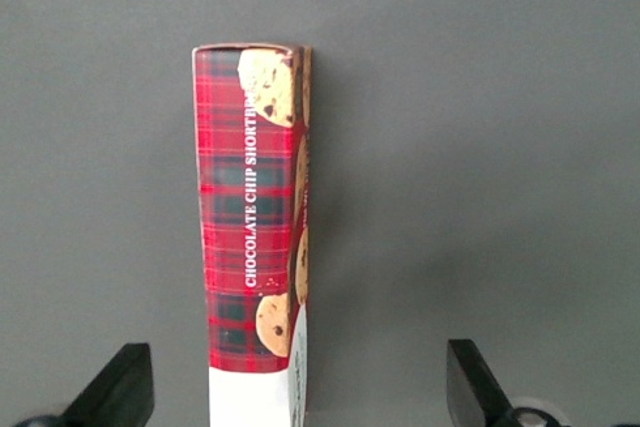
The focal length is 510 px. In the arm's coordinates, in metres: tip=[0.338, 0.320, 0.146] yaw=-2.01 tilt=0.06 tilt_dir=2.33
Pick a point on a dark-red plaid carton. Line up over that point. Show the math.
Dark-red plaid carton: at (252, 85)
Where the gripper would land: (316, 212)
Offset right in the picture ≈ -0.020 m
Offset up in the picture ≈ 0.080 m
Picture right, in the arm's axes = (cos(yaw), sin(yaw)) = (cos(-2.01), sin(-2.01)) = (-0.425, -0.905)
Picture up, in the arm's axes = (-sin(yaw), cos(yaw)) = (0.905, -0.425)
Move = offset right × picture right + offset up × picture up = -0.020 × (-0.425, -0.905) + 0.080 × (0.905, -0.425) = (0.081, -0.016) m
New position = tip + move = (0.338, 0.320) + (0.081, -0.016) = (0.419, 0.304) m
Distance to move = √(0.081² + (-0.016)²) = 0.083 m
Lined up before the move (within 0.02 m)? 0.083 ≥ 0.02, so no
